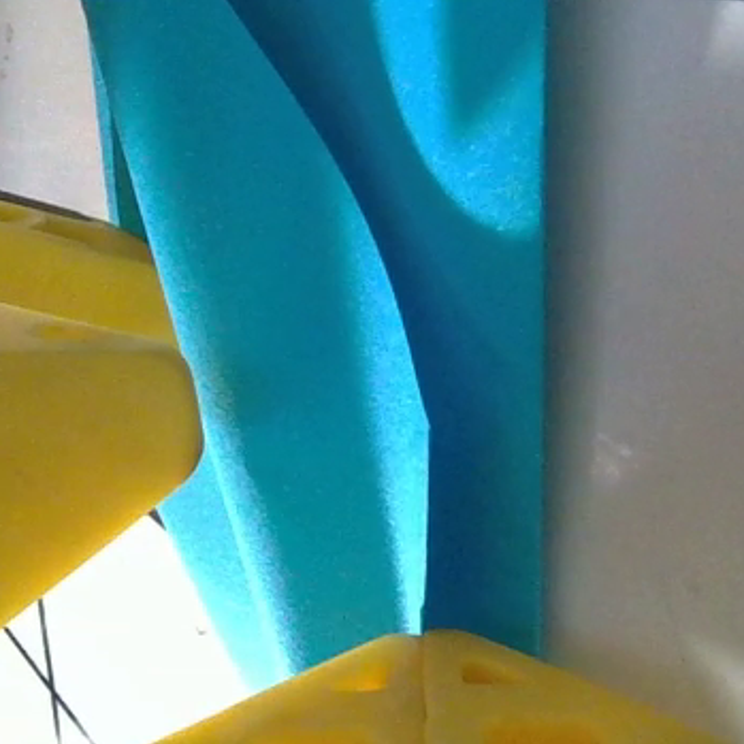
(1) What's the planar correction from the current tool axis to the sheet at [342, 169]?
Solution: 9 millimeters to the left, 50 millimeters up
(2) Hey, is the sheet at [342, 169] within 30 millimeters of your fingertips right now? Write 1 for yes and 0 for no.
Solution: 0
